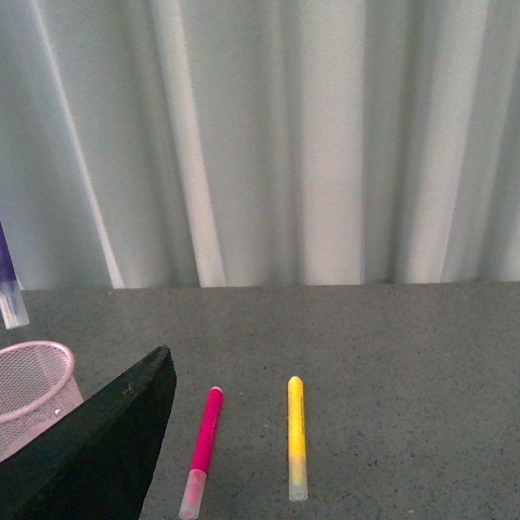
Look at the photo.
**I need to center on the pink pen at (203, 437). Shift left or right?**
Left.

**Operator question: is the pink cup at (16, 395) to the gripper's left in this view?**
Yes.

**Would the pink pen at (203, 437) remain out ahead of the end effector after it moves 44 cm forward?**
No.

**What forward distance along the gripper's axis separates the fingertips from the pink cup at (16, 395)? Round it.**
19 cm.

